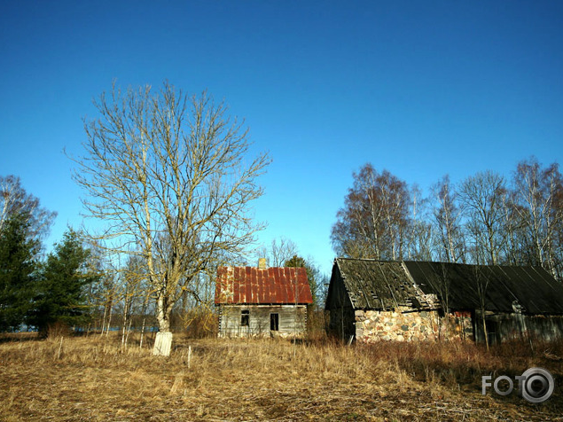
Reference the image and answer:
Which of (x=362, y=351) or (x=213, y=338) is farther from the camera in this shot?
(x=213, y=338)

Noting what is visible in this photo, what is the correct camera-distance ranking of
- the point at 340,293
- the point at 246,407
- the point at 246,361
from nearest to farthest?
1. the point at 246,407
2. the point at 246,361
3. the point at 340,293

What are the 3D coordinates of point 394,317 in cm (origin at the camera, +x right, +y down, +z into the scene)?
(530, 503, 1530)

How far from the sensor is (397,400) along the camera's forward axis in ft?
22.6

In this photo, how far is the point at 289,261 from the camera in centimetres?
3314

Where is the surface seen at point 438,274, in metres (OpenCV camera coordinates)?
(8.62, 3.49, 17.78)

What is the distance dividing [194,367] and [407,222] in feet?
61.5

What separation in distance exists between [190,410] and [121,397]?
1.88 meters

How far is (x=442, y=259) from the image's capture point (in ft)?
80.5

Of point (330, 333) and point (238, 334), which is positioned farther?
point (238, 334)

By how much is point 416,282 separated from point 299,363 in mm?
8928

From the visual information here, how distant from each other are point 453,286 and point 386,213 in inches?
317

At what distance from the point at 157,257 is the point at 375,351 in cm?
927

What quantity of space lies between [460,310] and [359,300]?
4918 millimetres

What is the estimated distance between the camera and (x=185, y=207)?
12.9 metres

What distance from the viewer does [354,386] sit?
322 inches

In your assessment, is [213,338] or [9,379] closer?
[9,379]

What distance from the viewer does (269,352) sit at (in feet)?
46.1

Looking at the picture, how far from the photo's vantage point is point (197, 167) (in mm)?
13182

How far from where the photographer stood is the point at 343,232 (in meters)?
26.8

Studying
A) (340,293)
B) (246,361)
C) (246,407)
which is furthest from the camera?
(340,293)

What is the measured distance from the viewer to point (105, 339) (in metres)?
20.7

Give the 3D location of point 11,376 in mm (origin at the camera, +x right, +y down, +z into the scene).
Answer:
(-7150, 4389, 8966)
